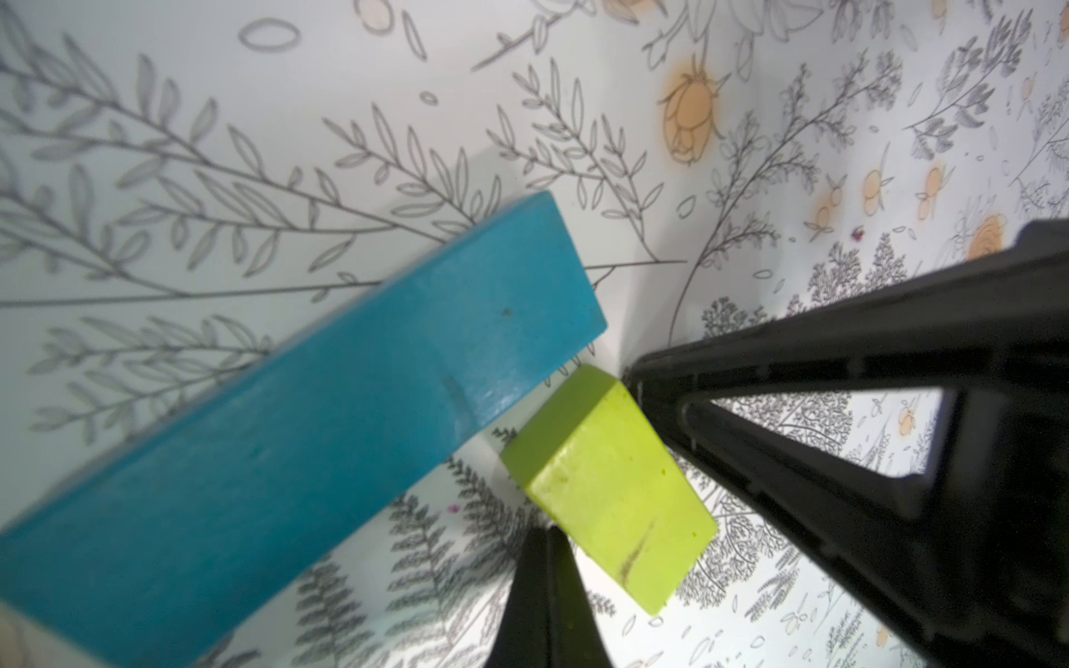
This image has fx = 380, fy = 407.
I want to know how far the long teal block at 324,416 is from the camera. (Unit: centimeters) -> It's roughly 5.7 centimeters from the lens.
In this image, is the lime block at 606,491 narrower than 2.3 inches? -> Yep.
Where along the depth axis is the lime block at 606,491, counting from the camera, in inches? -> Around 3.3 inches.
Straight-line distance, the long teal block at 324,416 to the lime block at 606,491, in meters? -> 0.058 meters or so.
